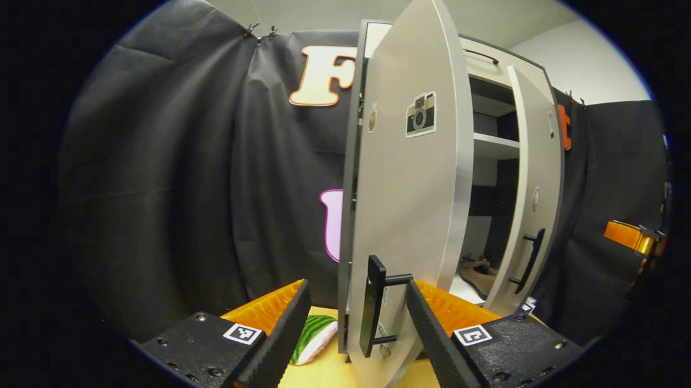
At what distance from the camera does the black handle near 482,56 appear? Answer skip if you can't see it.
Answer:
29.4 cm.
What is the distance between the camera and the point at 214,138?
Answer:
53.7 cm.
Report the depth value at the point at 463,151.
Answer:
10.5 cm.
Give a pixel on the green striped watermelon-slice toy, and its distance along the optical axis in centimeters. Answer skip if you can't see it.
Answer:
313,340, 44.2 cm
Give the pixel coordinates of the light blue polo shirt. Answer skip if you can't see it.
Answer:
skip
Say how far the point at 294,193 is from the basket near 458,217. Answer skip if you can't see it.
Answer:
skip
